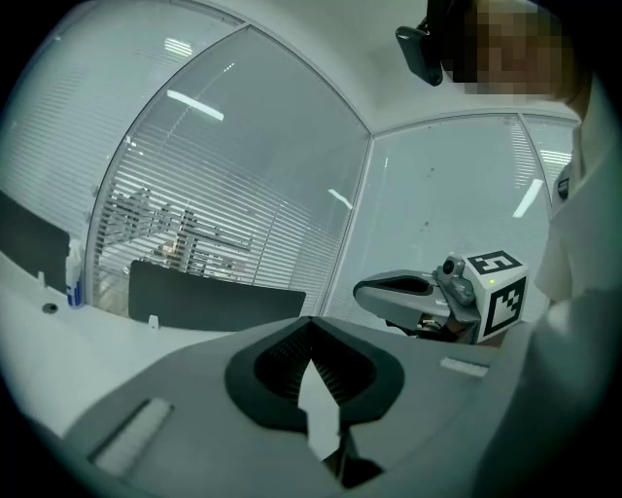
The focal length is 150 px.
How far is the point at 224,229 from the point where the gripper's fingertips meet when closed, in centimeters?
59.2

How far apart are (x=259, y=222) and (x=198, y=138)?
0.442 metres

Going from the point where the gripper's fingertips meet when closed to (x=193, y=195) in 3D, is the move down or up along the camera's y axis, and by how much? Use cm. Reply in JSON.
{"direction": "up", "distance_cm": 24.7}

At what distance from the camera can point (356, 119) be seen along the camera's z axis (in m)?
1.026

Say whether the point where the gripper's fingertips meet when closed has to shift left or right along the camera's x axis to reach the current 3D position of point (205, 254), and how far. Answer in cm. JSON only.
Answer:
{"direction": "left", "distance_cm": 43.6}

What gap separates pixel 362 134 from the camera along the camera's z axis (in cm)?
110.4

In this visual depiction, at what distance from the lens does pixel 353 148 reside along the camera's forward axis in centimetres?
102.9

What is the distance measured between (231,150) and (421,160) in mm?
1142

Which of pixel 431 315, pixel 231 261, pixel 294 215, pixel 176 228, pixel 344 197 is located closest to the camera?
pixel 431 315

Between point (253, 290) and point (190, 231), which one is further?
point (253, 290)

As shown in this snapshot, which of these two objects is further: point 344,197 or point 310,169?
point 344,197

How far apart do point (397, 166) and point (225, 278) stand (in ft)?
4.163

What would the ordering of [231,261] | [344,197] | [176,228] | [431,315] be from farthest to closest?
[344,197] → [231,261] → [176,228] → [431,315]

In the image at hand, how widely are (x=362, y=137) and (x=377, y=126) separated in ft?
0.675

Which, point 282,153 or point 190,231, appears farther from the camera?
point 282,153

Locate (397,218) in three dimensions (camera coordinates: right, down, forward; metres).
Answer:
(0.527, -0.177, 0.821)

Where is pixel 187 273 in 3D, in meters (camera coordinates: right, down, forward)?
(-0.483, 0.104, 0.462)

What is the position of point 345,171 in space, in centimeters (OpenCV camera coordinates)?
(24.2, -55.1, 99.0)

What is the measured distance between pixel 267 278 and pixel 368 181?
3.259 ft

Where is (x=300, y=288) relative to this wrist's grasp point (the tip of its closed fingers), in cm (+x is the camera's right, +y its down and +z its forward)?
(-7.7, 19.4, 74.6)

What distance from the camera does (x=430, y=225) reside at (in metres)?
0.684

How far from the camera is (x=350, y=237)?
1007mm

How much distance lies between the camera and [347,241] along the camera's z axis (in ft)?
3.308

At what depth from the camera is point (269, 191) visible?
660mm

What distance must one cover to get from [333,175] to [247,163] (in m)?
0.565

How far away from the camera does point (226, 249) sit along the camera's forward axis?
22.54 inches

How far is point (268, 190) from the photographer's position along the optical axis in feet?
2.156
